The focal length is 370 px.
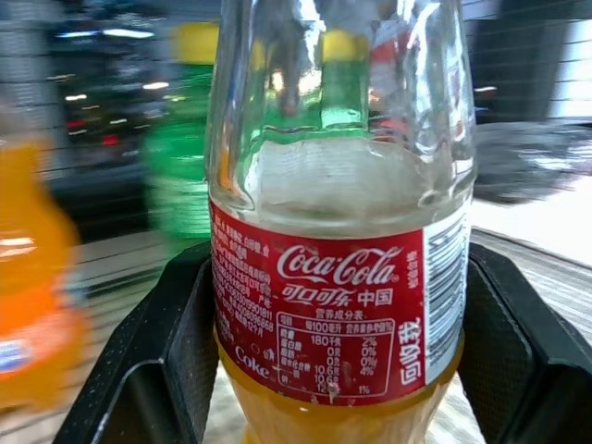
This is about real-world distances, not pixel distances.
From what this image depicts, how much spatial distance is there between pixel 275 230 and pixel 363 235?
1.4cm

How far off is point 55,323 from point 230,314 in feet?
0.429

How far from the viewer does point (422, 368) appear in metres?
0.062

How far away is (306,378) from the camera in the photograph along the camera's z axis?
6.2 centimetres

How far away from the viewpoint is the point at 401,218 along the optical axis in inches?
2.21

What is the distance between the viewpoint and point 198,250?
81 mm

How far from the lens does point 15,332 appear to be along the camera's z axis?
0.142 meters

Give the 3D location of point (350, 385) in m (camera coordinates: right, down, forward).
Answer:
(0.009, 0.027, 0.061)

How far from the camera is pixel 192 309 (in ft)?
0.229

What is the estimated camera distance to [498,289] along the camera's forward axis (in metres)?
0.068

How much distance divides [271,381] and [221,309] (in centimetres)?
1.6

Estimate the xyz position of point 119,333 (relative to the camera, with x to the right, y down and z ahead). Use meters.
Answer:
(-0.031, 0.020, 0.064)

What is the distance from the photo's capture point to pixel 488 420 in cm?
6.9

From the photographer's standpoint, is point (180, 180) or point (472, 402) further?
point (180, 180)

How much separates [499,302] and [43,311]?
166mm

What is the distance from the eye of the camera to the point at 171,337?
0.063 metres

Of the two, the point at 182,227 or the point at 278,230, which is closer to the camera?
the point at 278,230

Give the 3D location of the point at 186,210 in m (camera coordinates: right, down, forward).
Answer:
(-0.051, -0.005, 0.169)

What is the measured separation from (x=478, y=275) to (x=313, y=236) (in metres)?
0.037

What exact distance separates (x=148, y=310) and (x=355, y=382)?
39mm

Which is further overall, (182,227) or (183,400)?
(182,227)
